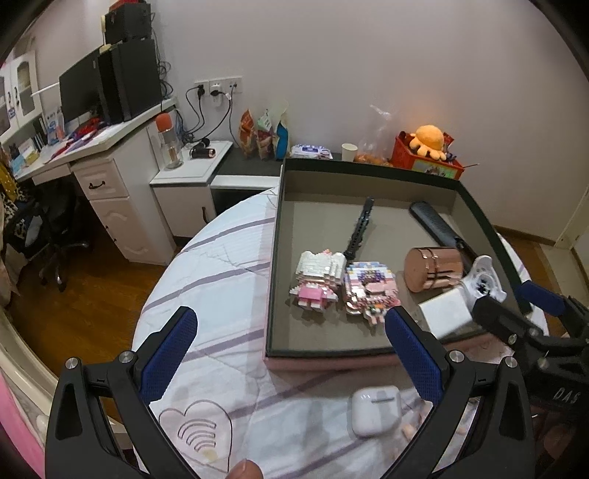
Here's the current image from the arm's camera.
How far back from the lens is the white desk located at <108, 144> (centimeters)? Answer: approximately 55.2 cm
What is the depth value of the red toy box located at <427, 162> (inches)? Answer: approximately 32.3 in
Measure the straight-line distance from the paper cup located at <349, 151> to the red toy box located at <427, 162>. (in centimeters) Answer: approximately 36.6 cm
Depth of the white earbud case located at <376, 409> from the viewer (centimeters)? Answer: approximately 12.7 cm
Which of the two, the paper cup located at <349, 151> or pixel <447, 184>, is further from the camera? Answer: the paper cup located at <349, 151>
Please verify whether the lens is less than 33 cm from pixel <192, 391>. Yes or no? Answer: yes
